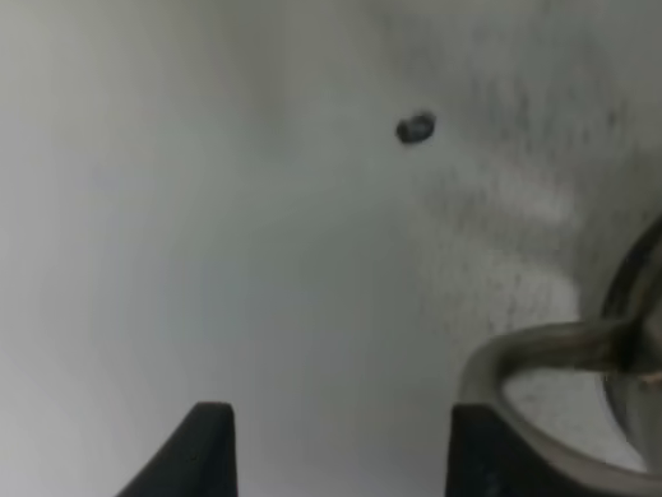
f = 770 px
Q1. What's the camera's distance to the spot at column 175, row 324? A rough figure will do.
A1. Roughly 8 in

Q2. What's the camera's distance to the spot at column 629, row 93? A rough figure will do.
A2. Roughly 6 in

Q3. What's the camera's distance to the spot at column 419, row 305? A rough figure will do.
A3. Roughly 7 in

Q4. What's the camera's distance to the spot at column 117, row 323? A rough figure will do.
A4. Roughly 8 in

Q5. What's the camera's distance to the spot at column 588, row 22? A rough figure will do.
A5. Roughly 6 in

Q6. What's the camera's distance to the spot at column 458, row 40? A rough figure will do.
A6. Roughly 6 in

